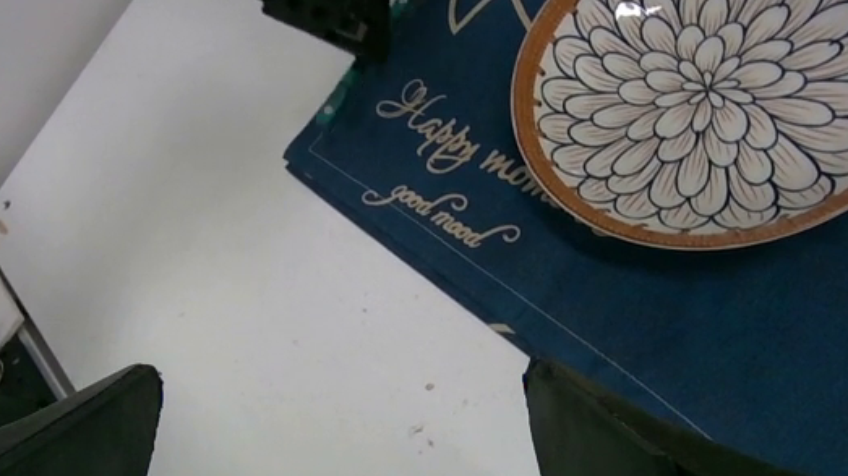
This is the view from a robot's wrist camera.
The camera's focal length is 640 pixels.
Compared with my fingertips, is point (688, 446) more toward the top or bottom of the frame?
Point (688, 446) is nearer the bottom of the frame than the fingertips.
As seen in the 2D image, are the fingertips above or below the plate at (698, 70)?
In the 2D image, the fingertips are below the plate at (698, 70).
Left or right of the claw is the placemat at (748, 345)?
Should be right.
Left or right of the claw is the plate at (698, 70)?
Should be right.
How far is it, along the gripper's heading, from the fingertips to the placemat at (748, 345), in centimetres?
9.8 centimetres more.
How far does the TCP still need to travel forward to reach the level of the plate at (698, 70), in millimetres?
241 millimetres from the fingertips.
